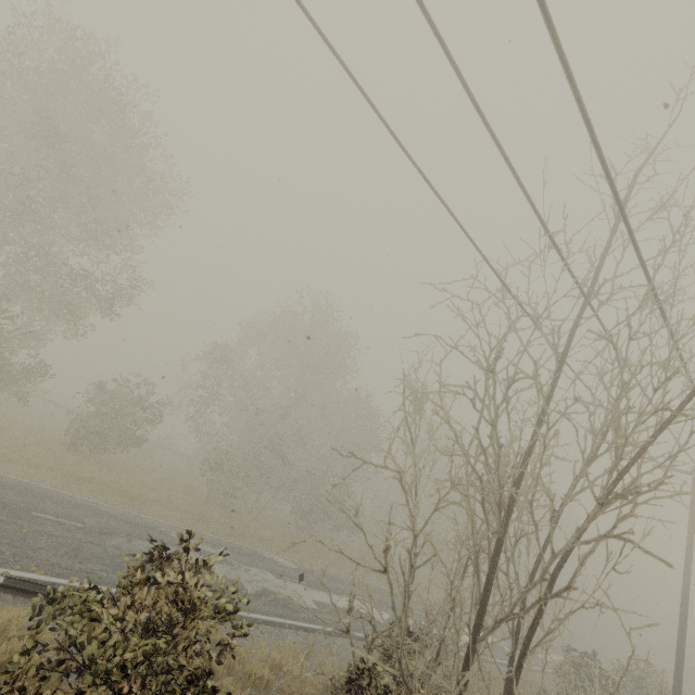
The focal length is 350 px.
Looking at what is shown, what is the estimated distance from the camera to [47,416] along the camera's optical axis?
91.4 feet

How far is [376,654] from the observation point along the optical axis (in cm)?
1180

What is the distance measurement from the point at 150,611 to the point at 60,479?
1484 centimetres

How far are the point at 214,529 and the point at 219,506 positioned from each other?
4291mm

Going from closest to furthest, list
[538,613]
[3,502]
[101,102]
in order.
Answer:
[538,613] < [3,502] < [101,102]

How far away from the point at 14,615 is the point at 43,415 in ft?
92.0

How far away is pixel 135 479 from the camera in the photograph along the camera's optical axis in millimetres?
21594

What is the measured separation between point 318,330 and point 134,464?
17305 mm

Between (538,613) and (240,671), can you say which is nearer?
(538,613)

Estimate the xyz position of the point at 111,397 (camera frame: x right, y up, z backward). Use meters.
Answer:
(-15.59, -3.33, -22.94)

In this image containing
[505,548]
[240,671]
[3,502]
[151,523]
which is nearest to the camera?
[505,548]

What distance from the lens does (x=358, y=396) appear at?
100.0 feet

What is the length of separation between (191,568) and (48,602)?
188 cm

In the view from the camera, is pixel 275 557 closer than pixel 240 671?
No

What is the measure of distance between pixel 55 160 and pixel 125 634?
16.7 meters

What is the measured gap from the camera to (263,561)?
16906 mm

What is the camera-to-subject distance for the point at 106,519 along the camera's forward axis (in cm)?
1321

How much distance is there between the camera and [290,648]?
10.6 meters

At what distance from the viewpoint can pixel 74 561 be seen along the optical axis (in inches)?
375

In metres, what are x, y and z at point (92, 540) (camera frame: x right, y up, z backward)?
(-8.13, -6.15, -11.09)

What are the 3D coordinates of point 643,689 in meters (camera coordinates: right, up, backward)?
(14.90, -17.20, -17.50)

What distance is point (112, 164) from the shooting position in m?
17.8

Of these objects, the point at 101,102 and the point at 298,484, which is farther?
the point at 298,484
